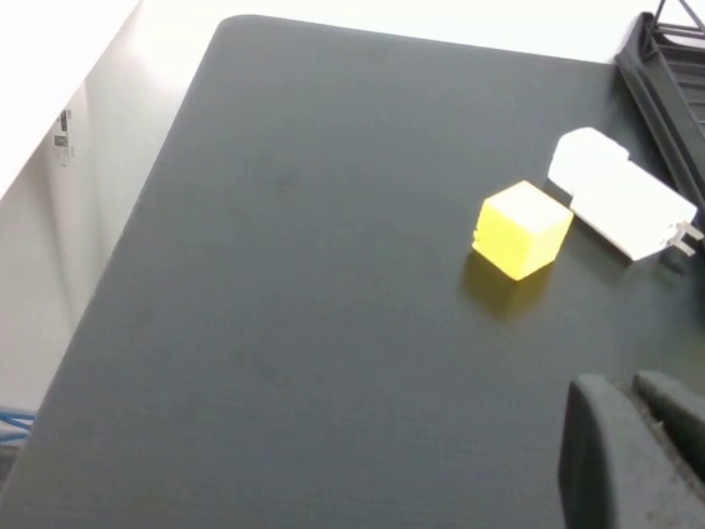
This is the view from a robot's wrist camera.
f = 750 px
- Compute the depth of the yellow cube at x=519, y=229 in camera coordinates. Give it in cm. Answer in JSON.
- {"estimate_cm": 41.6}
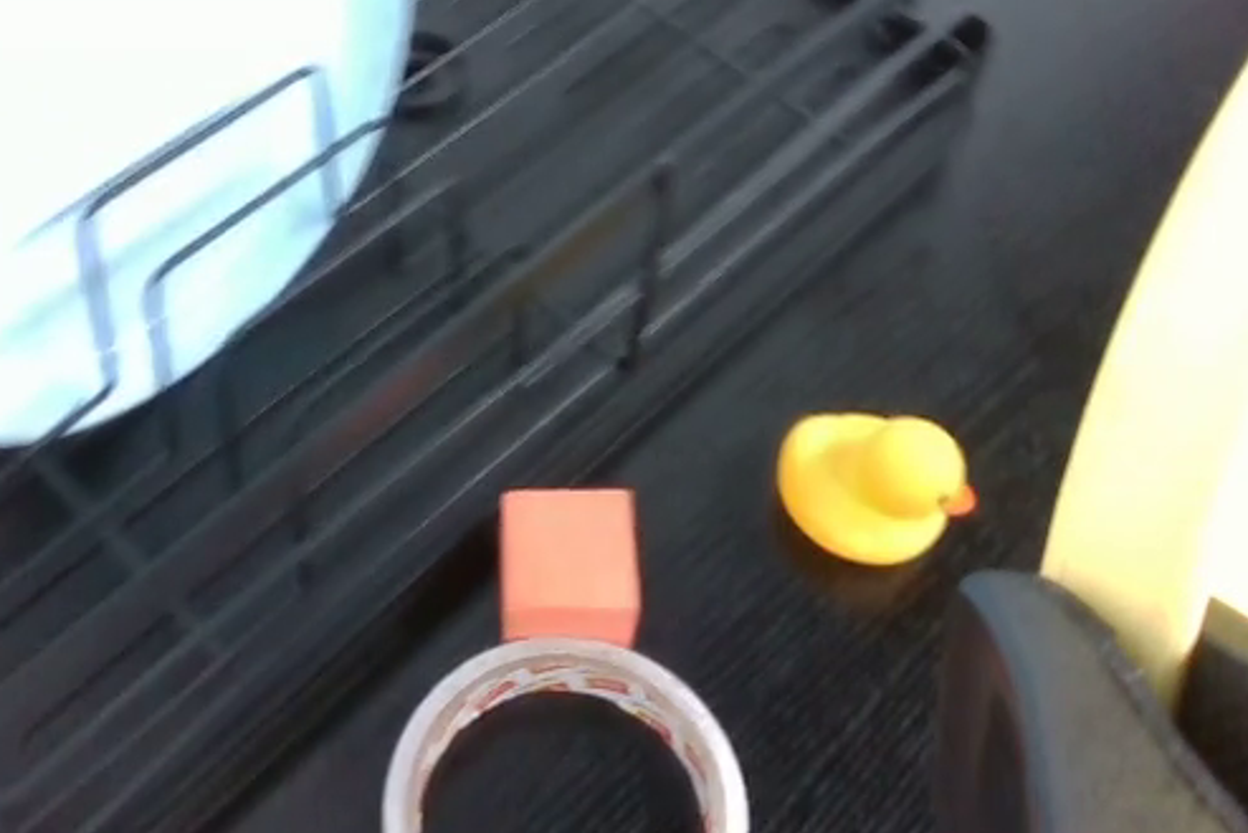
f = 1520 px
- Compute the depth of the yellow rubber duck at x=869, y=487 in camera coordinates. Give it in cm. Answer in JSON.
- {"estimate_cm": 45.4}
